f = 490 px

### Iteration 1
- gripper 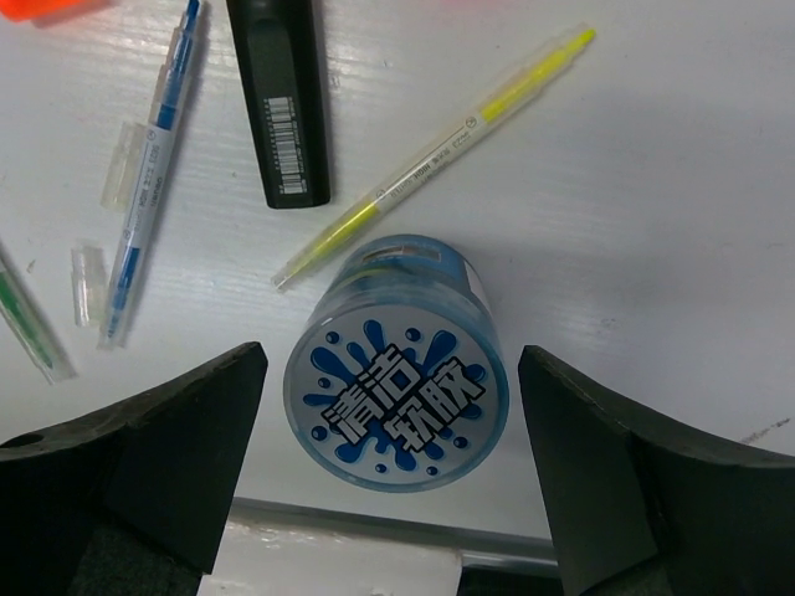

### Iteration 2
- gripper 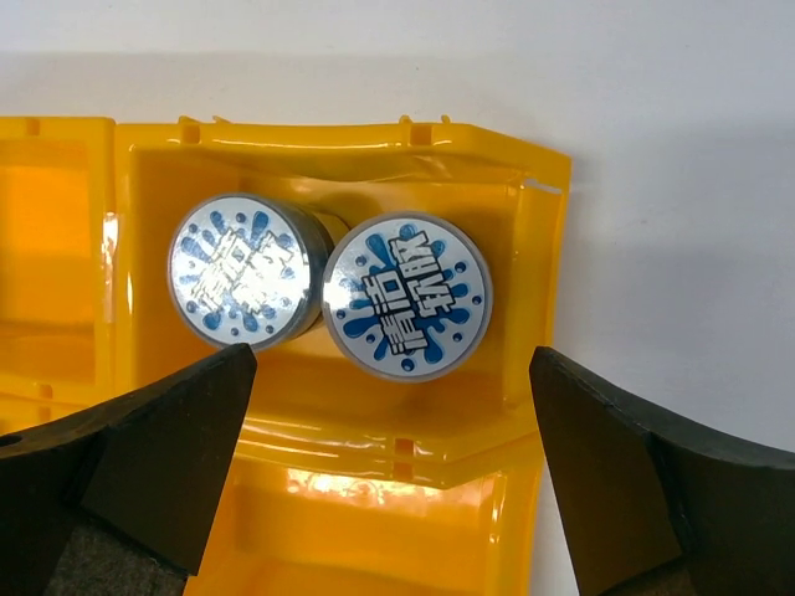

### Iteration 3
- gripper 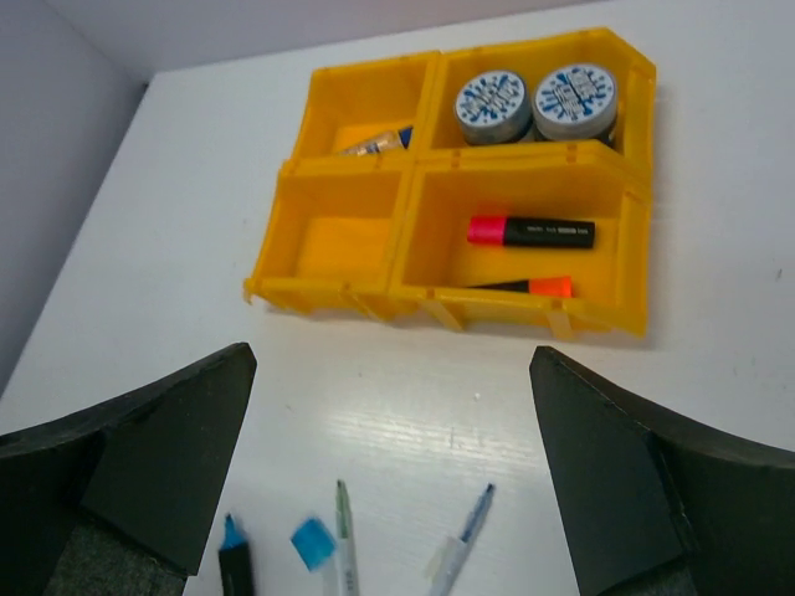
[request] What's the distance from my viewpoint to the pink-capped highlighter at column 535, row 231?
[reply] Approximately 16.0 inches.
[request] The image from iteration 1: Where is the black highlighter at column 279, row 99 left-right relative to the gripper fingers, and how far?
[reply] It's 1.5 inches left.
